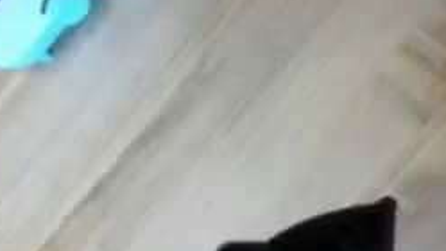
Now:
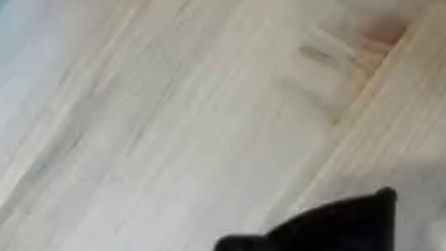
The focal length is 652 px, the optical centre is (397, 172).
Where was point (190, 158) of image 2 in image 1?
[284, 142]
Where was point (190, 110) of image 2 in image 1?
[288, 96]
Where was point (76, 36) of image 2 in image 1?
[189, 17]
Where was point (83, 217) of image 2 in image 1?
[180, 188]
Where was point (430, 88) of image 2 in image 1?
out of view
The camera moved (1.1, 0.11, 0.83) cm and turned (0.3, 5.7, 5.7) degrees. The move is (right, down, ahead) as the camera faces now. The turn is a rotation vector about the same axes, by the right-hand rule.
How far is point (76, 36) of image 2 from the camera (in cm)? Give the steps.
Match in image 1: (189, 17)
Lens distortion: small
Corrected for the turn = (189, 17) rotated by (-0.3, -5.7, -5.7) degrees = (100, 40)
Disparity in x = 100 - 76 = 24 px
Pixels from centre = 100 - 397 = -297 px
Depth = (focal length * move right - pixels from centre * move ahead) / disparity = (652 * 1.1 - (-297) * 0.83) / 24 = (717.2 - (-246.51)) / 24 = 963.71 / 24 = 40.2 cm
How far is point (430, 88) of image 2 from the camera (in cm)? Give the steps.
Match in image 1: out of view, so can't triangulate
Depth by eye: about 37.6 cm
